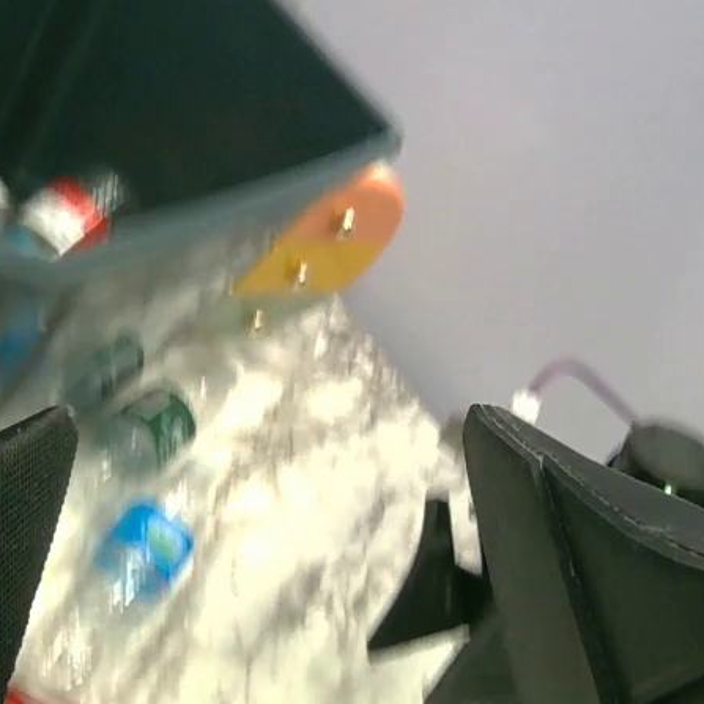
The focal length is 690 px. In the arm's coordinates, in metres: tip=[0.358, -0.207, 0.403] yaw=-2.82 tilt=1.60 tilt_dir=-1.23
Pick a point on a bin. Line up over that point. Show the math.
Bin: pixel (120, 57)
Going straight down, the gripper lands: left of the picture
Offset right in the picture ≈ -0.032 m (as if seen from straight overhead; perspective puts the point's pixel right of the landing spot)
Offset up in the picture ≈ 0.412 m
Picture right, in the arm's axes = (cos(yaw), sin(yaw)) = (cos(-2.82), sin(-2.82)) = (-0.949, -0.316)
Picture up, in the arm's axes = (-sin(yaw), cos(yaw)) = (0.316, -0.949)
Move = offset right × picture right + offset up × picture up = -0.032 × (-0.949, -0.316) + 0.412 × (0.316, -0.949) = (0.161, -0.381) m
New position = tip + move = (0.358, -0.207) + (0.161, -0.381) = (0.519, -0.588) m
Distance to move = √(0.161² + (-0.381)²) = 0.414 m
Lined up before moving (within 0.02 m)? 0.414 ≥ 0.02, so no
